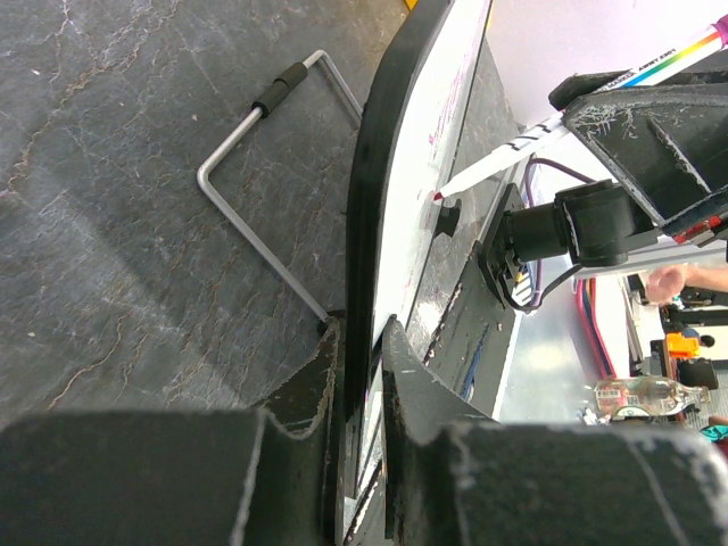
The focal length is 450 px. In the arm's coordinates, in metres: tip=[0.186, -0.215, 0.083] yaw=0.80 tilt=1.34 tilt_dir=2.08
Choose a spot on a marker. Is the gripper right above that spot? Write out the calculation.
Marker: at (501, 163)
Where the gripper would land: (221, 356)
Error right in the image ~ 0.062 m
Error up in the image ~ 0.085 m
Image right, in the arm's axes = (cos(yaw), sin(yaw)) = (cos(0.80), sin(0.80)) = (0.697, 0.717)
Image up, in the arm's axes = (-sin(yaw), cos(yaw)) = (-0.717, 0.697)
Move = error right * image right + error up * image up = 0.062 * (0.697, 0.717) + 0.085 * (-0.717, 0.697) = (-0.018, 0.104) m
New position = tip + move = (0.186, -0.215) + (-0.018, 0.104) = (0.168, -0.111) m
Distance to move = sqrt((-0.018)**2 + 0.104**2) = 0.106 m
Lined up (within 0.02 m)? 0.106 >= 0.02, so no
